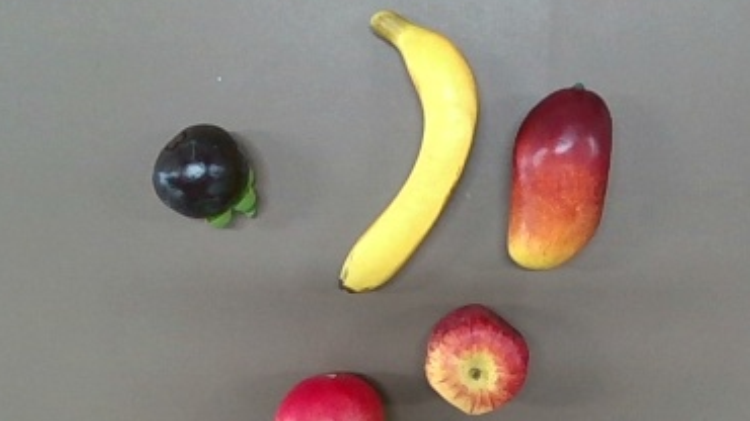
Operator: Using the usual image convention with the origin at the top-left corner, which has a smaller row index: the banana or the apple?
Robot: The banana.
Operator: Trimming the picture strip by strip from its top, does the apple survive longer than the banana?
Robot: Yes.
